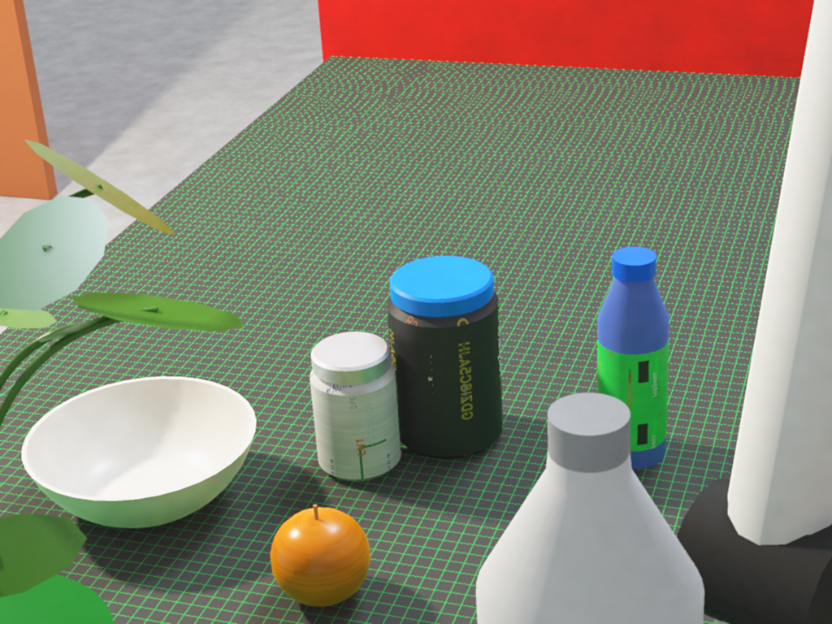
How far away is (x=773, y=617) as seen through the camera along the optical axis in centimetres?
73.7

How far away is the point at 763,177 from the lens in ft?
5.021

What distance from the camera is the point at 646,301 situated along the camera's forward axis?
1.010m

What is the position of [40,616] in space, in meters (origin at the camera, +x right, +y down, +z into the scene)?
(-0.192, 0.156, 0.756)

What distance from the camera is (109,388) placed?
110.5 centimetres

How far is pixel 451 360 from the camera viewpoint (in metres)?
1.042

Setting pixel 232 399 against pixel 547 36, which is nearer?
pixel 232 399

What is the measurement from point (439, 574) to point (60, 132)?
113.79 inches

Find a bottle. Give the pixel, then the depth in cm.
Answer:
(636, 352), 101.8 cm

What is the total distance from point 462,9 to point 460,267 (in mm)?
907

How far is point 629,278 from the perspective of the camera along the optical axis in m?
1.004

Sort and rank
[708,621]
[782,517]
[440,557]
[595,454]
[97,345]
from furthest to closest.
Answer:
[97,345] > [440,557] > [708,621] > [782,517] > [595,454]

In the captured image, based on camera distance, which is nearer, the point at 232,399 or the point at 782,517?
the point at 782,517

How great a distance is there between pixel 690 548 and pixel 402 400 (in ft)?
1.155

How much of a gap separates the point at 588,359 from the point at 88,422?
0.403 m

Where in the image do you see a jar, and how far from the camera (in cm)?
[446,356], 104.1 cm

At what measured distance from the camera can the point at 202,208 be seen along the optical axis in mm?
1540

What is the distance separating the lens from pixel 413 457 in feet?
3.583

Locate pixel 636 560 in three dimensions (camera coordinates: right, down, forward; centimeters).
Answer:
(8.0, 9.0, 53.8)
